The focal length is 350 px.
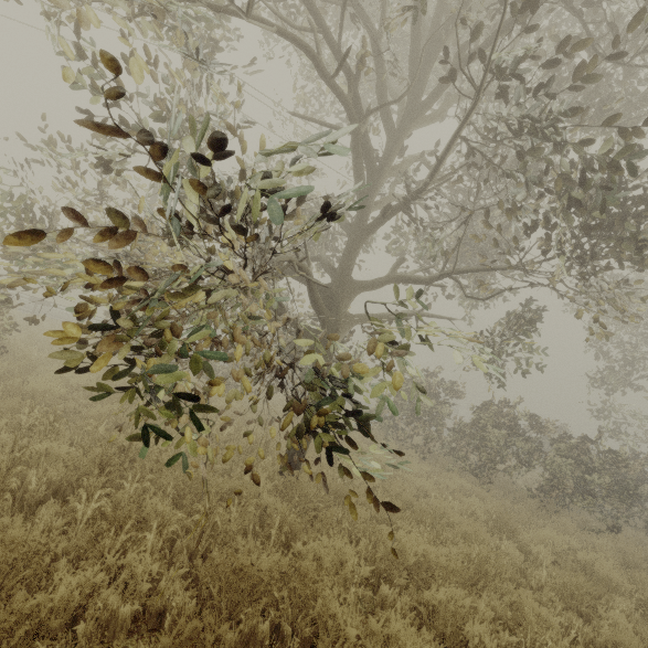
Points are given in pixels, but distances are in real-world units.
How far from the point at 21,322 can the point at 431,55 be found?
1530 cm

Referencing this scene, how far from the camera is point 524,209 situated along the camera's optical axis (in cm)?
484

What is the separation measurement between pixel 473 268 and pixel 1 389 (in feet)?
30.1

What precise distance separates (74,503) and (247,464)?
1.97 meters

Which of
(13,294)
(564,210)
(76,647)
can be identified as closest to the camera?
(76,647)

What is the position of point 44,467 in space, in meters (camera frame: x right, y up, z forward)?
(-3.44, -1.77, 4.36)

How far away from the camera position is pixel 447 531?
6.72 metres

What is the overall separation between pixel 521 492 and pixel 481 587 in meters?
7.22

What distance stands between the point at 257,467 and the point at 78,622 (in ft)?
11.1

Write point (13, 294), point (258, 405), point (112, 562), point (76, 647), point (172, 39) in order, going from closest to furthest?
1. point (76, 647)
2. point (112, 562)
3. point (172, 39)
4. point (258, 405)
5. point (13, 294)

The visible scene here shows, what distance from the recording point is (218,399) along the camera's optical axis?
1133 centimetres

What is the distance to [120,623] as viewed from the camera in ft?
9.19

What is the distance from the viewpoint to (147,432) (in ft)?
7.26

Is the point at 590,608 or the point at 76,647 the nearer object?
the point at 76,647

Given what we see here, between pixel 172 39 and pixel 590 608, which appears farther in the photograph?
pixel 590 608

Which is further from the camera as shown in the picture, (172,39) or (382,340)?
(172,39)

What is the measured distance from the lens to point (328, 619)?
312cm

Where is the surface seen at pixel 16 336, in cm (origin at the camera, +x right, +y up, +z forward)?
(-964, -39, 1117)

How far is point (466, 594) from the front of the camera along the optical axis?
4543mm

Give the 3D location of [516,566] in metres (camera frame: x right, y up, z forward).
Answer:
(3.38, -4.27, 6.09)

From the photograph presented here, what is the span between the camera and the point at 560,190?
4681mm

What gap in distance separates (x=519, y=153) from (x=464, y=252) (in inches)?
206

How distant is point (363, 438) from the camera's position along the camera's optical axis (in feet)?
41.4
